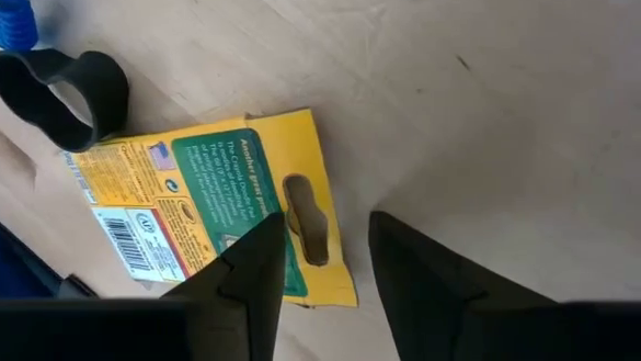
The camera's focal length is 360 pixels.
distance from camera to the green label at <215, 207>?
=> 11.7 cm
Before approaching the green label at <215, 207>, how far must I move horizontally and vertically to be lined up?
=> 3.6 cm left; 0.1 cm up
